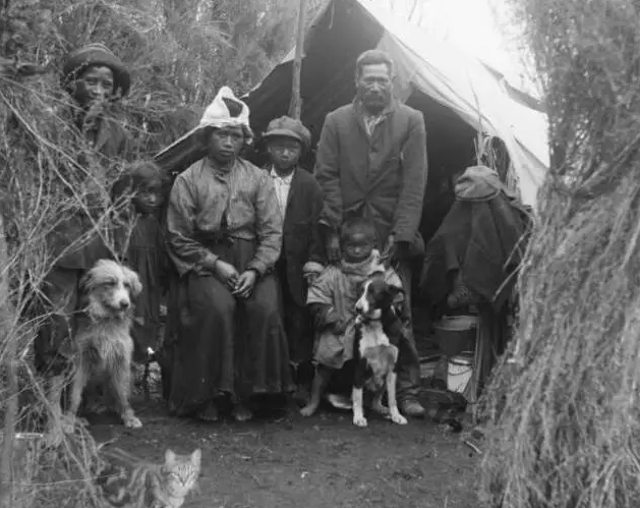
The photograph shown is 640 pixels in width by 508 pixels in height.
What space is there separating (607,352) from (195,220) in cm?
344

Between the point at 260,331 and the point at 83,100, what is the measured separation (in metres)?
1.99

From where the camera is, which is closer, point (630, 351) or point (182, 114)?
point (630, 351)

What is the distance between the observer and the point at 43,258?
3.45 metres

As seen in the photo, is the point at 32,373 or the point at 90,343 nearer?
the point at 32,373

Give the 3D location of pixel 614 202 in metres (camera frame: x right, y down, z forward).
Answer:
(1.13, -0.20, 3.10)

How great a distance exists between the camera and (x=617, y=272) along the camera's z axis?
304cm

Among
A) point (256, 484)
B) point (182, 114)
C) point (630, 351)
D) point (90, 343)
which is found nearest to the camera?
point (630, 351)

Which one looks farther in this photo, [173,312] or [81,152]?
[173,312]

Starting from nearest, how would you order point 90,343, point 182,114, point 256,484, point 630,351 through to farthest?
point 630,351
point 256,484
point 90,343
point 182,114

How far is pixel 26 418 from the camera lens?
370 cm

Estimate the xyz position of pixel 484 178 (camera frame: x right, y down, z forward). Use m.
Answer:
(1.20, -0.55, 5.87)

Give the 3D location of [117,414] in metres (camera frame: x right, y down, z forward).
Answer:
(-1.43, 1.14, 5.68)

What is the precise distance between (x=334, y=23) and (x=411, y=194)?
2.74m

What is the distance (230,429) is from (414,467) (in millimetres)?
1399

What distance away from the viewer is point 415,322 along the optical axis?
25.6 feet

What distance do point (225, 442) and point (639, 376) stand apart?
2912 mm

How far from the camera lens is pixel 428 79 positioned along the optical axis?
718 cm

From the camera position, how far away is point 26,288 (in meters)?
3.90

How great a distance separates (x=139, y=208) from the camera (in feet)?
19.9

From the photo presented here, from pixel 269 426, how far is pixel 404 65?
11.6ft

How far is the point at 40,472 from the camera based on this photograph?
12.1ft

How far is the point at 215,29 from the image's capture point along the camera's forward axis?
14.1 metres
